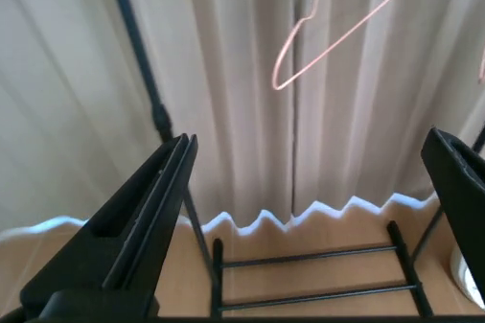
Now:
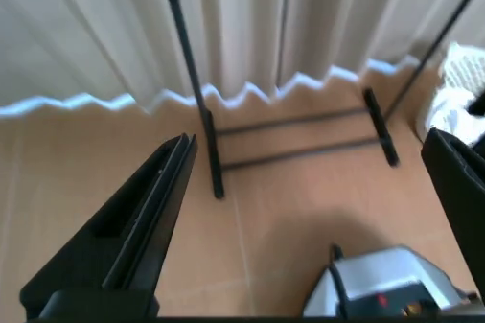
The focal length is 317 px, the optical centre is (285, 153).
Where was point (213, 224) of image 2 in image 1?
out of view
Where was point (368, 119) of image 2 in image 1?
[394, 258]
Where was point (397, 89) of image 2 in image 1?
[425, 226]
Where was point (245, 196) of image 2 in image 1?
out of view
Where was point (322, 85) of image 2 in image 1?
[341, 216]
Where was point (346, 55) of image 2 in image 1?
[366, 187]
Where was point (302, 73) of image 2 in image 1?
[320, 201]
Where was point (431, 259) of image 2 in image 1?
out of view
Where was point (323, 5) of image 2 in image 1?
[336, 142]
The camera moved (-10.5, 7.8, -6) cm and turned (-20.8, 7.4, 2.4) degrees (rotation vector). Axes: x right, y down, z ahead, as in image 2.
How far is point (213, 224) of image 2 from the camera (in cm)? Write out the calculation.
In image 1: out of view, so can't triangulate
Depth ~ 119.6 cm
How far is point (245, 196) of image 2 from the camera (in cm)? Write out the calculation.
In image 1: out of view, so can't triangulate
Depth ~ 125.4 cm
